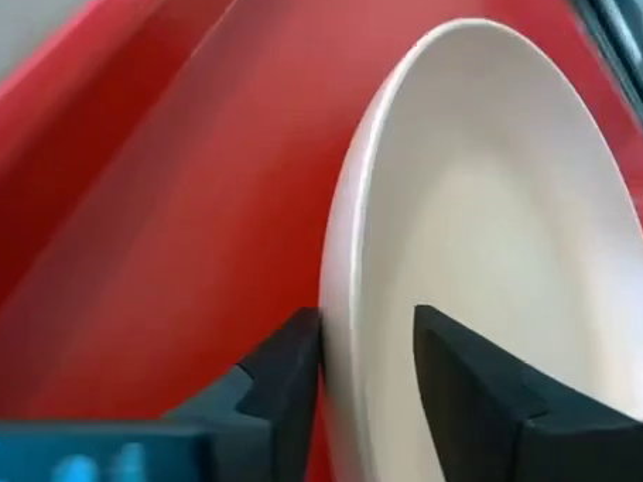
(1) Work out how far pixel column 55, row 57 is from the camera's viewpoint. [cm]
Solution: 9.8 cm
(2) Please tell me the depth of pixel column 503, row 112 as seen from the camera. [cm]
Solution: 18.3 cm
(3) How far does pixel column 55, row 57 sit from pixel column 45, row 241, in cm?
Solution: 4.0 cm
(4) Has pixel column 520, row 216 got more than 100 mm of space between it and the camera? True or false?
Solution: true
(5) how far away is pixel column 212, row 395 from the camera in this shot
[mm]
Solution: 63 mm
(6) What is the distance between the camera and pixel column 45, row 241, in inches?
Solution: 4.1 in
